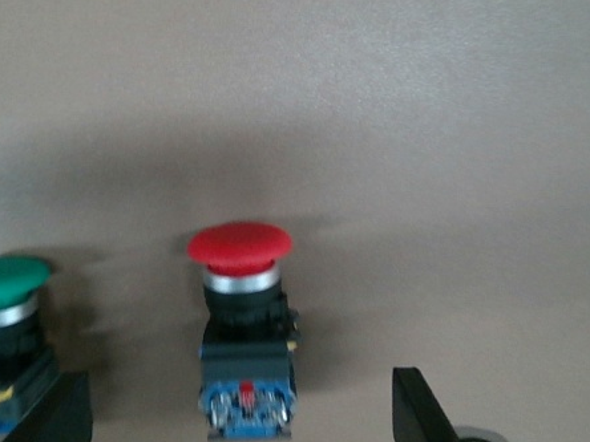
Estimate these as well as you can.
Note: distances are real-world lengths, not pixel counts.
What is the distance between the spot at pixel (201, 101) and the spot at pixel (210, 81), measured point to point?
0.3in
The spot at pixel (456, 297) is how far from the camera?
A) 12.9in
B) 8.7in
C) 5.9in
B
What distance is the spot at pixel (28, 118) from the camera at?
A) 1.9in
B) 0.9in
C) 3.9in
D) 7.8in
D
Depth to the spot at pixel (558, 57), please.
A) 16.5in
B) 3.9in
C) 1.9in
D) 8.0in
D
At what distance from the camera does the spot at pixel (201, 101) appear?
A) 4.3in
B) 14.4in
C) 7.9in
C
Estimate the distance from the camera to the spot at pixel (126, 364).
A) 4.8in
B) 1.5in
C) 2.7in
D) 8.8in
D
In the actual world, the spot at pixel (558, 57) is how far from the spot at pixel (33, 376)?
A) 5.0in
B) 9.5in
B
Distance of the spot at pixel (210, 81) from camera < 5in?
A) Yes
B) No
B
